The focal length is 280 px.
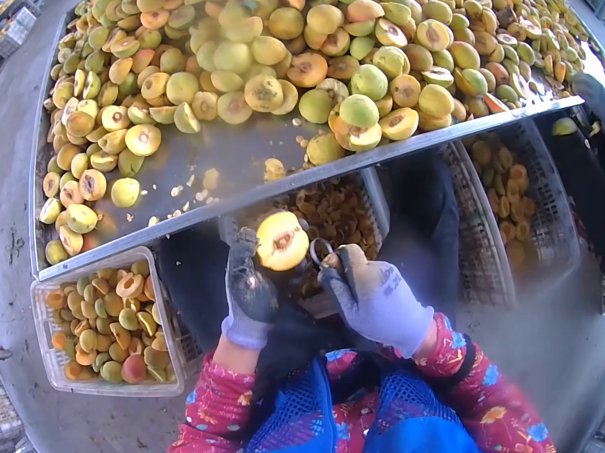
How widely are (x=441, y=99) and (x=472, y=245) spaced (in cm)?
45.0

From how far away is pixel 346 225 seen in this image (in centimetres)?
67.0

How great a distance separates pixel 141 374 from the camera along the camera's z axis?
537 millimetres

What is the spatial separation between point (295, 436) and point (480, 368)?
0.768 ft

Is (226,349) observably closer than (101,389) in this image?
Yes

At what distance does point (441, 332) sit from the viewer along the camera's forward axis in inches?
11.26

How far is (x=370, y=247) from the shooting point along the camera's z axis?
67.1cm

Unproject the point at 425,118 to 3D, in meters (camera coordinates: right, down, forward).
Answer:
(0.212, -0.176, 0.417)

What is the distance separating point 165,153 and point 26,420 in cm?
160.9

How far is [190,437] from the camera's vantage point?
0.275 m

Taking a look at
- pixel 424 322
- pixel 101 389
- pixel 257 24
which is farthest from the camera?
pixel 101 389

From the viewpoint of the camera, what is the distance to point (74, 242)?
412 millimetres

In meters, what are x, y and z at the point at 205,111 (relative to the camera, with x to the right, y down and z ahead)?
(-0.168, -0.209, 0.458)

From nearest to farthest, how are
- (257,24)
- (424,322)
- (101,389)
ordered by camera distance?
(424,322) → (257,24) → (101,389)

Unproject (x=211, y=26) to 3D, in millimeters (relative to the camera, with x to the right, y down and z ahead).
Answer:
(-149, -375, 411)

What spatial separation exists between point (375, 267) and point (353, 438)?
195 millimetres

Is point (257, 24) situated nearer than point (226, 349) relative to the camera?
No

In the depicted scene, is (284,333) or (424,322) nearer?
(424,322)

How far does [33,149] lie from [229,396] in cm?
72.0

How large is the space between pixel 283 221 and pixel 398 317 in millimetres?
168

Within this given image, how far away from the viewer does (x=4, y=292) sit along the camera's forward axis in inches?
32.28

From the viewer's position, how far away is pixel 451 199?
435 millimetres

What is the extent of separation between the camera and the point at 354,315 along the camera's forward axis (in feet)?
0.915
